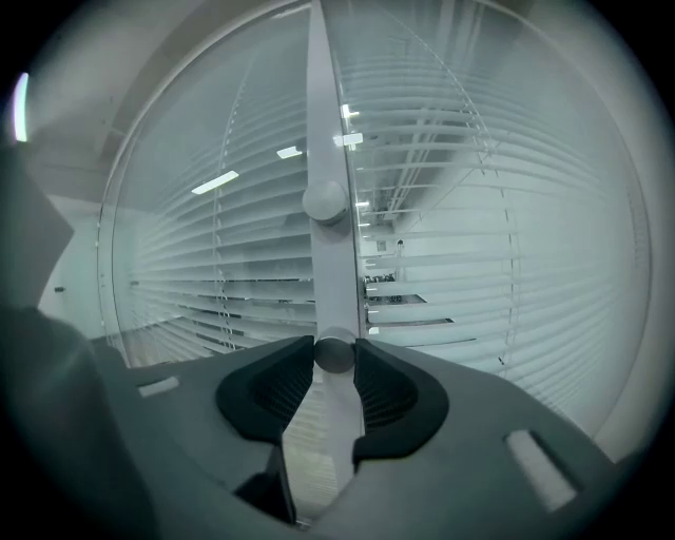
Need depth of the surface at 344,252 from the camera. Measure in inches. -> 4.7 inches or so.
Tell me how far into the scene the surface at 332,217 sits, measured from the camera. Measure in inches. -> 4.1 inches.
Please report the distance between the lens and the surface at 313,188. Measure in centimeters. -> The camera is 10.4 centimeters from the surface at 313,188.
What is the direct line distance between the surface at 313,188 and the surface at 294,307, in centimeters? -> Approximately 11.5 centimeters.
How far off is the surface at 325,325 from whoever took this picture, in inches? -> 4.5 inches, roughly.
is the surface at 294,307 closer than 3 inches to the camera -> No.
